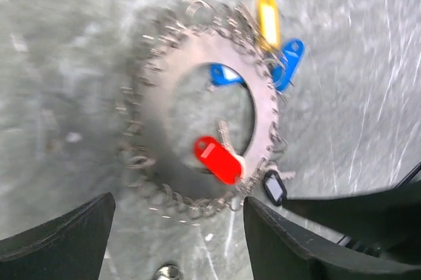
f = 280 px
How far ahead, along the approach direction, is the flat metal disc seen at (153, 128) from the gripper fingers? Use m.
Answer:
0.067 metres
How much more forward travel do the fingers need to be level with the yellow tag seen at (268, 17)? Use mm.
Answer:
175 millimetres
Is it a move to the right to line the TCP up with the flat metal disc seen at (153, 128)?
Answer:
no
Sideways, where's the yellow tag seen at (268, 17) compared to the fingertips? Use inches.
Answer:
right by 2.9 inches
